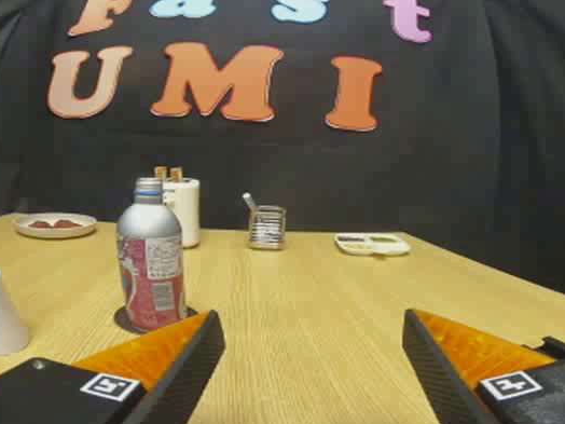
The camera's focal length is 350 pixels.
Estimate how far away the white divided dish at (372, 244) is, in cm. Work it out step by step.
Actual size: about 17.7 cm
Edges: (335, 244), (409, 244)
Size in pixels = 409 - 335 = 74 px
Distance = focal length * actual size / size in pixels = 350 * 17.7 / 74 = 83.7 cm
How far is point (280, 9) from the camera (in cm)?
95.9
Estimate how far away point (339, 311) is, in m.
0.43
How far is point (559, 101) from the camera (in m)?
0.83
